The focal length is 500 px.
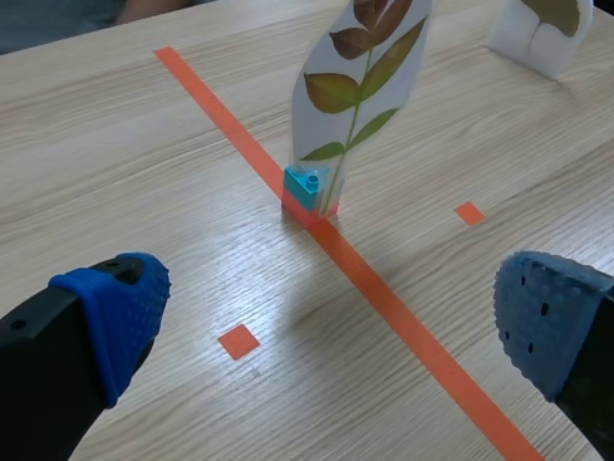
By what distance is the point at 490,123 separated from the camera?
49.0 centimetres

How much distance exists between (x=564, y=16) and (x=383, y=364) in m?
0.41

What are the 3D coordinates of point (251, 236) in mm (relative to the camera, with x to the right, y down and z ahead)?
(-42, 5, 374)

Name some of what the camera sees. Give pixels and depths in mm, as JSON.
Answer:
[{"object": "leaf card", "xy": [363, 69], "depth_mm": 277}]

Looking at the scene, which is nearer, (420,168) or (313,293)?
(313,293)

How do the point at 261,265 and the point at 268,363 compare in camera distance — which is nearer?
the point at 268,363

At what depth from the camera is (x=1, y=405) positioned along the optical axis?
2.79 inches

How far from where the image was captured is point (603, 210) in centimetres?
42.8

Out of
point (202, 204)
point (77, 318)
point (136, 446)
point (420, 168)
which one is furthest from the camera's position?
point (420, 168)

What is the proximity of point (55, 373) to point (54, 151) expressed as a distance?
0.38 m

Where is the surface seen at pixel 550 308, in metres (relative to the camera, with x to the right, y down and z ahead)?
(0.048, 0.015, 0.097)

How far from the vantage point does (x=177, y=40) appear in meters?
0.53

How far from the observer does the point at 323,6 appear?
0.60 m

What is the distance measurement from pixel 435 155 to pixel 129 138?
0.889ft

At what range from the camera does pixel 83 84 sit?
0.47m

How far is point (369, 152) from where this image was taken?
44.6 cm

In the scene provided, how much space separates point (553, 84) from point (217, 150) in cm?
37.1

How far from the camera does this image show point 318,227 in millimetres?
385
